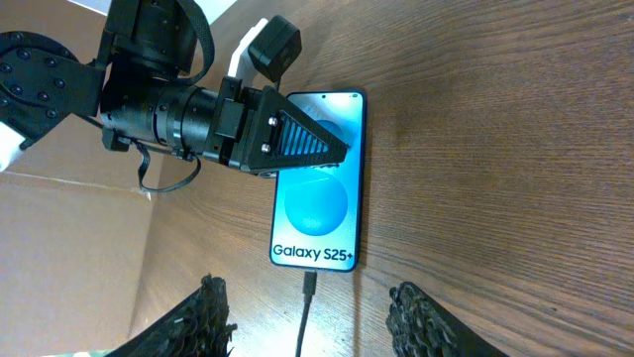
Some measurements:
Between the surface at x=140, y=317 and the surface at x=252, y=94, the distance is 0.754 m.
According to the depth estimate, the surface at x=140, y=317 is 0.767 m from the camera.
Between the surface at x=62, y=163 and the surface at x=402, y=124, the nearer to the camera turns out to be the surface at x=402, y=124.
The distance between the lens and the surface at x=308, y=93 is 0.304 m.
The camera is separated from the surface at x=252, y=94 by 0.248 m.
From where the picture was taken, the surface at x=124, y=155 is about 0.815 m away.
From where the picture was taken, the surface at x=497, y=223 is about 0.190 m away.
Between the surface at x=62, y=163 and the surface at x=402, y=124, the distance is 0.820 m.
